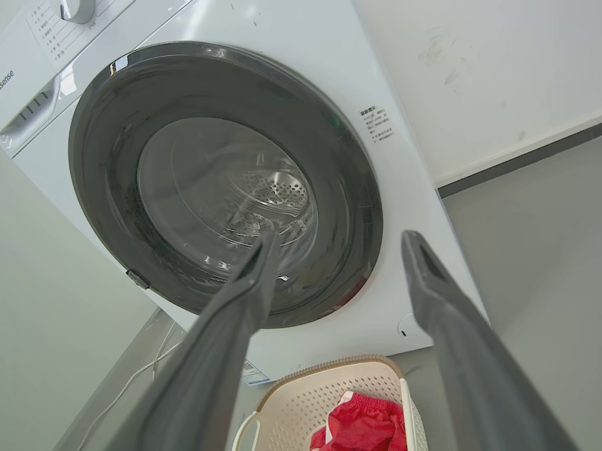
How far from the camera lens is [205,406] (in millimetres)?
63

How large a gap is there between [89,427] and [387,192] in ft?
4.40

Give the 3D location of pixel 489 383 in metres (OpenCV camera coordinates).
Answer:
(0.037, 0.032, 0.057)

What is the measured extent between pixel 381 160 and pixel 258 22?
8.76 inches

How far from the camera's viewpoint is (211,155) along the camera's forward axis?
51.7 cm

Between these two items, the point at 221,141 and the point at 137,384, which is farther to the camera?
the point at 137,384

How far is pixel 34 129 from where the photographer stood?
0.52 m

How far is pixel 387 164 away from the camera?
417mm

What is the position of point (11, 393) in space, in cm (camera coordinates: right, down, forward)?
(-88.1, 51.1, 98.7)

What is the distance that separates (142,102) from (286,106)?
19.6 centimetres

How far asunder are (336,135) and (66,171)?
0.47 m

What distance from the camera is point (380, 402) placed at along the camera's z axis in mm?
557

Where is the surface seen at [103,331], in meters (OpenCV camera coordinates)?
(-0.766, 0.412, 1.276)

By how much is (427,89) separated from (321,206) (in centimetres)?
65.7

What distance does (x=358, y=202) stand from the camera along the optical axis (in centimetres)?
41.3

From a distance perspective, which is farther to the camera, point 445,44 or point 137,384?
point 137,384

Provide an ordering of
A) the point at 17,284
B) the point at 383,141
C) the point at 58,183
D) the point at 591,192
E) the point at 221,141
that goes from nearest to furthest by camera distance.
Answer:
the point at 383,141, the point at 221,141, the point at 58,183, the point at 591,192, the point at 17,284

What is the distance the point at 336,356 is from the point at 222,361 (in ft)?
2.21

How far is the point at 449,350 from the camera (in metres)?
0.07

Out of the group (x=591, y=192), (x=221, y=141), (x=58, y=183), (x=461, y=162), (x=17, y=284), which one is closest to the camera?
(x=221, y=141)

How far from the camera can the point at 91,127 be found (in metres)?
0.45

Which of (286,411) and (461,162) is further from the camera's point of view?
(461,162)

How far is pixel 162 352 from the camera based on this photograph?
1.29 m
